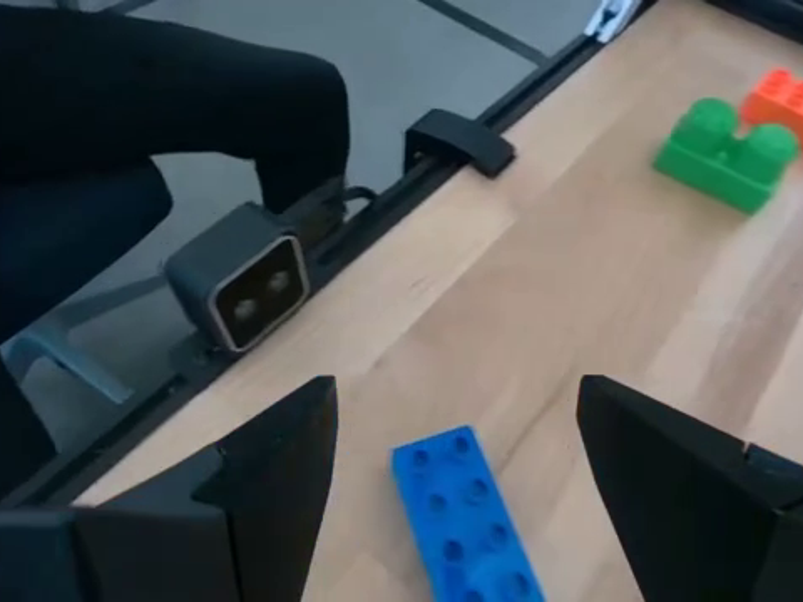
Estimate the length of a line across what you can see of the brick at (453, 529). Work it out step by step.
Actual span ≈ 3.3 cm
Edges: (415, 542), (507, 511)
Apparent span = √((507 − 415)² + (542 − 511)²) = 97 px
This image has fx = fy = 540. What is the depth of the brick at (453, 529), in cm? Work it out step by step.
Distance from the camera = focal length × actual span ÷ apparent span = 540 × 3.3 ÷ 97 = 18.4 cm
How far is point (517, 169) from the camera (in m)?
0.304
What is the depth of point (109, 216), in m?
0.625
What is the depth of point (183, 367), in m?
0.225
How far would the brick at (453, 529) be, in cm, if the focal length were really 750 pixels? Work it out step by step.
Distance from the camera = focal length × actual span ÷ apparent span = 750 × 3.3 ÷ 97 = 25.5 cm
